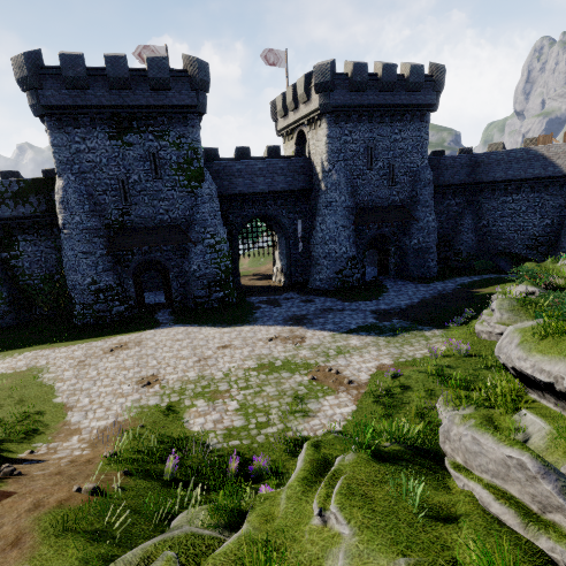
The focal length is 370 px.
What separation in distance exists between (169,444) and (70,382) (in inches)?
300

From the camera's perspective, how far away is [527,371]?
901 cm

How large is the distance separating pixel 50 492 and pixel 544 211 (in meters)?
40.5

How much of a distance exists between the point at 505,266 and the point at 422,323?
18.6 m

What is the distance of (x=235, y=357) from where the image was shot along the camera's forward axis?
17782mm

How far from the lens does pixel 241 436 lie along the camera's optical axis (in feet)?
37.7

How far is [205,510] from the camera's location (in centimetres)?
654

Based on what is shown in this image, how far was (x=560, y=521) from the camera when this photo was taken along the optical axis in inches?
201

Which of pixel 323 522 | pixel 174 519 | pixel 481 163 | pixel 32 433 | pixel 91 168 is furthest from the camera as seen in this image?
pixel 481 163

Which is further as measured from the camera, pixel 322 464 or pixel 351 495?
pixel 322 464

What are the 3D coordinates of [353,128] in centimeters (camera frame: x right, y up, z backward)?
(557, 1232, -3122)

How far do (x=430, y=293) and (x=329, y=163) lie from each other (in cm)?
1308

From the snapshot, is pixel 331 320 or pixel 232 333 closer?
pixel 232 333

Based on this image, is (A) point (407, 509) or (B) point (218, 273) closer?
(A) point (407, 509)

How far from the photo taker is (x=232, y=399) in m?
13.8

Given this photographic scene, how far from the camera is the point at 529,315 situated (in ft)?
50.3

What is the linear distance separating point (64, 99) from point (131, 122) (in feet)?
13.2

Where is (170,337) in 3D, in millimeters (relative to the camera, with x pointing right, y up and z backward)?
(-6639, -3255, -21070)

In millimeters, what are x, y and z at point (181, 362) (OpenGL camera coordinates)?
(-5004, -3933, -17418)

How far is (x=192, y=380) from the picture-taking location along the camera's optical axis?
51.1 ft

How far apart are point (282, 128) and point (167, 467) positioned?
114 feet

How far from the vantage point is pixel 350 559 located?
4.54 meters

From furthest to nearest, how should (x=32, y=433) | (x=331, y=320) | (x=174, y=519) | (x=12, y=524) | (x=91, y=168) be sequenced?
(x=91, y=168) > (x=331, y=320) > (x=32, y=433) > (x=174, y=519) > (x=12, y=524)
